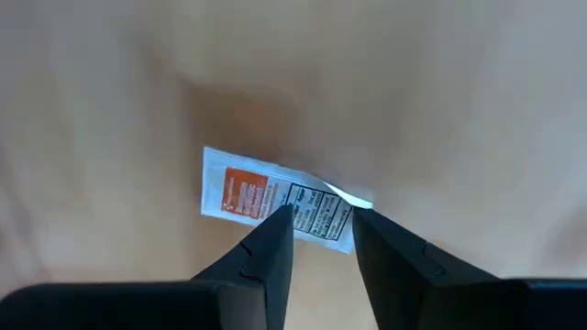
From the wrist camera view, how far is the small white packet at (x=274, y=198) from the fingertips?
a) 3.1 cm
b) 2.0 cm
b
